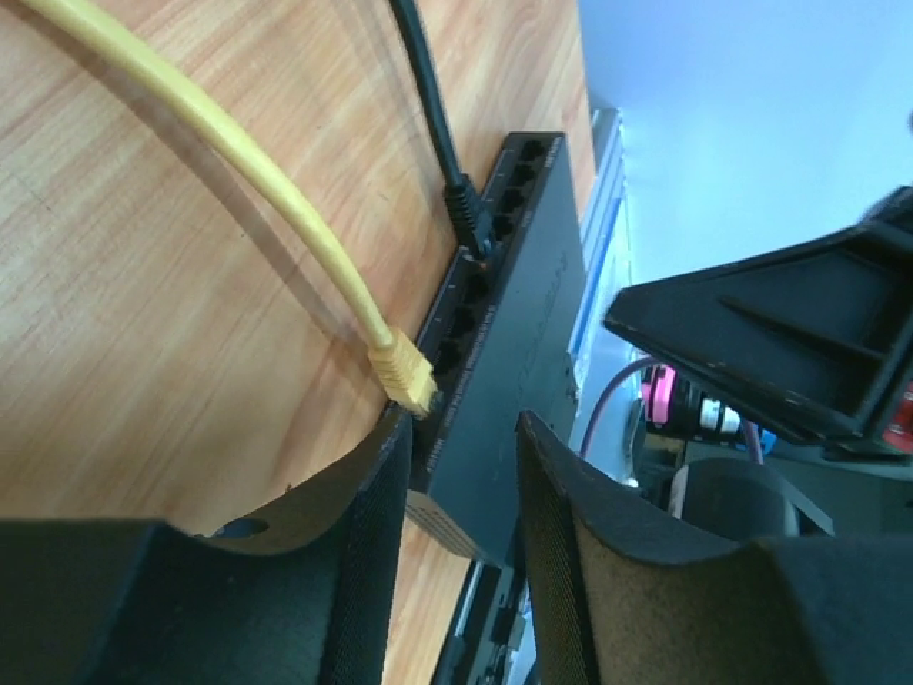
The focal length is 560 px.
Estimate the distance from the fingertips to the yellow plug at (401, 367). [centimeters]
Approx. 2.2 centimeters.
